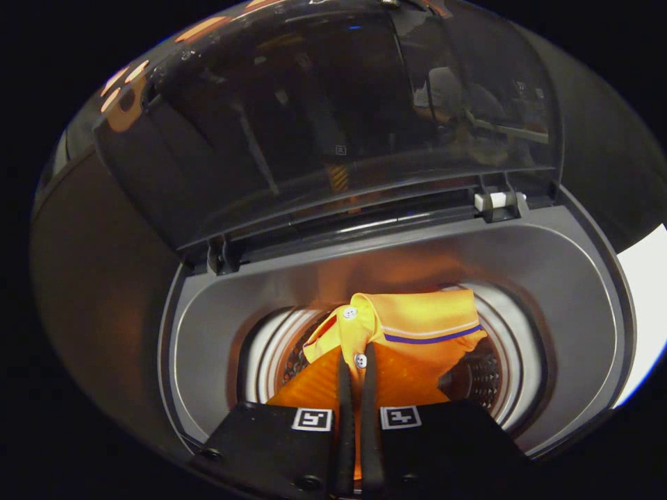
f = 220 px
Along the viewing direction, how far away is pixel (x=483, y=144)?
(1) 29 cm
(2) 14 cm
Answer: (2) 14 cm
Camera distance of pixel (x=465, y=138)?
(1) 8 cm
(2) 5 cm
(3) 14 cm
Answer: (3) 14 cm
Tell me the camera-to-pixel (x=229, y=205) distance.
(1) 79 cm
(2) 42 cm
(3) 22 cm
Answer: (3) 22 cm
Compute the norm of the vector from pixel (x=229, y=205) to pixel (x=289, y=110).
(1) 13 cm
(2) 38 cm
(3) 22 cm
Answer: (1) 13 cm
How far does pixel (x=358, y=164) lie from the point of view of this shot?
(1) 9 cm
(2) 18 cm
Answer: (2) 18 cm
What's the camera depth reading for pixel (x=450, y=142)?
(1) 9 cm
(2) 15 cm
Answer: (2) 15 cm
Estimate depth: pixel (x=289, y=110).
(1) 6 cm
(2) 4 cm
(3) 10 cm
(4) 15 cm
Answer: (4) 15 cm
